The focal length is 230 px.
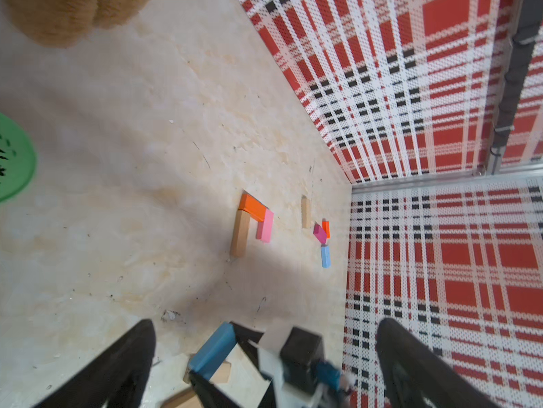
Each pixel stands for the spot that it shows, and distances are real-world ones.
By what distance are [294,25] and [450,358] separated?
94.2 cm

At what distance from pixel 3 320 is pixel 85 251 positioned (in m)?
0.071

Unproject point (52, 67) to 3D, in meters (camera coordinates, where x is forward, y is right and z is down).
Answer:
(0.218, -0.216, -0.126)

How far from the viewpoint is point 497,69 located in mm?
516

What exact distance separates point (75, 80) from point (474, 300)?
1012 millimetres

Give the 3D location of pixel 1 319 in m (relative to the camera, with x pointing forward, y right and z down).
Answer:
(0.182, -0.222, 0.089)

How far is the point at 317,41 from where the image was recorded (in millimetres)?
551

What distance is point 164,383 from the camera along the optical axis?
287 millimetres

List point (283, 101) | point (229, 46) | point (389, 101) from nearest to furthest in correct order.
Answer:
point (229, 46), point (283, 101), point (389, 101)

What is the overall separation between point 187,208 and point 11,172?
18.6cm

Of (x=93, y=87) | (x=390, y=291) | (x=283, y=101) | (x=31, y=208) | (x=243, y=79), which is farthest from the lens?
(x=390, y=291)

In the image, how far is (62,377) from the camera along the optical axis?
0.209 meters

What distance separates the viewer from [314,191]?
693 millimetres

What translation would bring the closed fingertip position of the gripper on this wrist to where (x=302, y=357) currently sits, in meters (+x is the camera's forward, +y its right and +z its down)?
(0.074, 0.025, 0.056)

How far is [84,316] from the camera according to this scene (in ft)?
0.740

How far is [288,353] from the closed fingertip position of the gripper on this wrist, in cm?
9.7

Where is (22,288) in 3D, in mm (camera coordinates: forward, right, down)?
(192, -216, 69)

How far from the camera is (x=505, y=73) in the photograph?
487 mm

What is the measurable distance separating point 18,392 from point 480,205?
43.06 inches

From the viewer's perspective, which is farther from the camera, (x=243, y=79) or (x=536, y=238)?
(x=536, y=238)

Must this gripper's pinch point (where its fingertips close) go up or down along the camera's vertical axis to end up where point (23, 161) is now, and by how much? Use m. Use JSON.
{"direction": "up", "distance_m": 0.079}

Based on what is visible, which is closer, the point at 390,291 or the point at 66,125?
the point at 66,125

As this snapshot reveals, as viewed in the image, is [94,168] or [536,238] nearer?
[94,168]

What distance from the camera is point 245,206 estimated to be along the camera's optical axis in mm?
415

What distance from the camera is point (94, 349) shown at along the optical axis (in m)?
0.231

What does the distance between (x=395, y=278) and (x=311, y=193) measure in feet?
1.505

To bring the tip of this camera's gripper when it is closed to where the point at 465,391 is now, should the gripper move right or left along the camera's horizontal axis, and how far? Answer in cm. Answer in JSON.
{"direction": "right", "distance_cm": 5.2}
